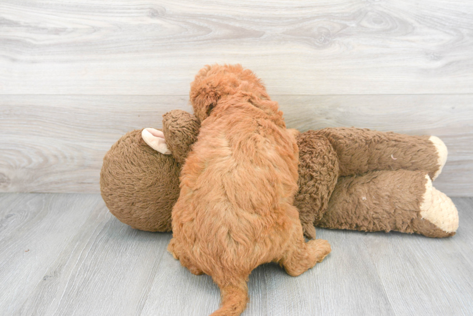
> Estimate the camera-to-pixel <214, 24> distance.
0.768 m.
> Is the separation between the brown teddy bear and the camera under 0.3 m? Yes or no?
No.
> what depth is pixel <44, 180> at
0.909 m.
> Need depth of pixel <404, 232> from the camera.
0.755 m.
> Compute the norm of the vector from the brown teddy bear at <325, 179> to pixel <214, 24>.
0.336 m.
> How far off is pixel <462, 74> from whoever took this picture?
0.779 m.
